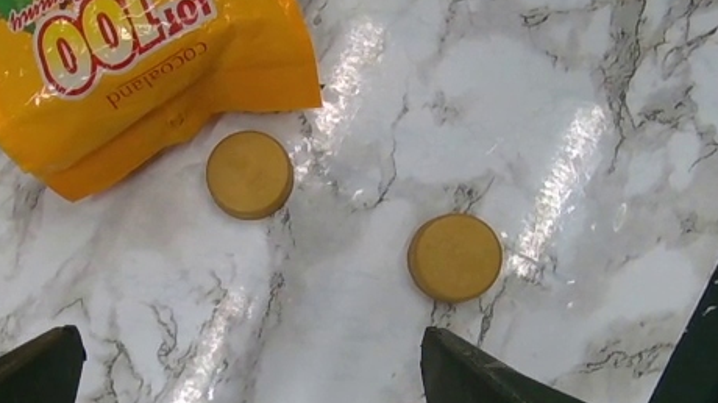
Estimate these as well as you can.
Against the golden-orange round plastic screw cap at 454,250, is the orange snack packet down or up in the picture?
up

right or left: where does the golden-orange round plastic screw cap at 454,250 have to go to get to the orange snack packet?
left

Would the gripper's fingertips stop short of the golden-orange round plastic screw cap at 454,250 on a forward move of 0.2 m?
no

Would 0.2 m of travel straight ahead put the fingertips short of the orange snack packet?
no

